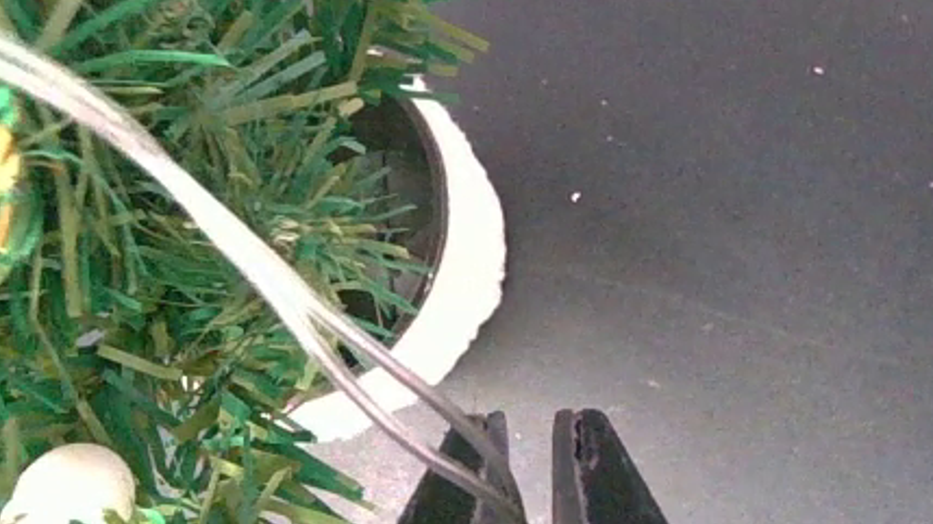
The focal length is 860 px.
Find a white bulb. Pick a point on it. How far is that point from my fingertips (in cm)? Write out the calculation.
Where the fingertips would meet: at (529, 457), depth ≈ 9.6 cm
White bulb: at (81, 483), depth ≈ 11.0 cm
Ahead = object depth − fingertip depth = 11.0 − 9.6 = 1.4 cm
Right of the fingertips ≈ -5.8 cm
Down from the fingertips ≈ 0.9 cm
Total distance = √(ahead² + right² + down²) = √(1.4² + (-5.8)² + 0.9²) = 6.0 cm
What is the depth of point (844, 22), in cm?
26.0
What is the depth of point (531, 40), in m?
0.292
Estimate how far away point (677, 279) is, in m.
0.258
